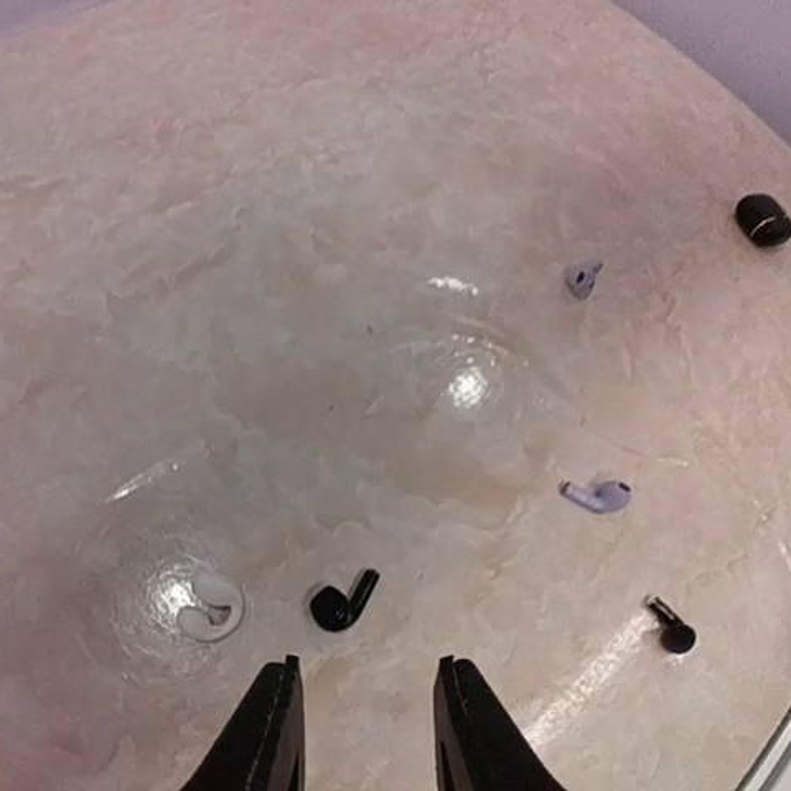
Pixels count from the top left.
Were the lavender earbud at (610, 498) swapped with the black earbud at (335, 610), would the lavender earbud at (610, 498) move toward the right side of the frame?
No.

If every pixel's y were replaced by height minus y, which side would the lavender earbud at (610, 498) land on, left or right?
Right.

